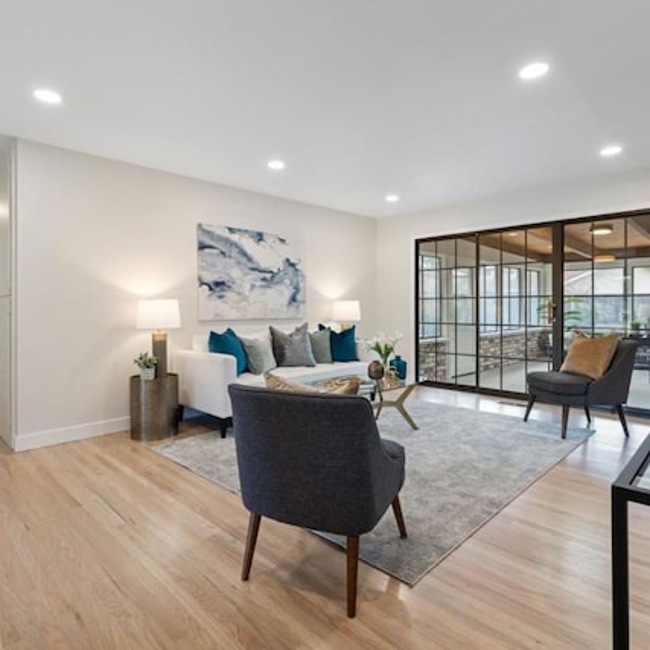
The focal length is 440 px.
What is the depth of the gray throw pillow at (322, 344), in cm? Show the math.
Edge pixels: (319, 329), (321, 363)
True span ~ 39.4 cm
Span in pixels = sqrt((321 - 319)**2 + (363 - 329)**2) = 34 px
Depth = focal length * true span / span in pixels = 440 * 39.4 / 34 = 509.9 cm
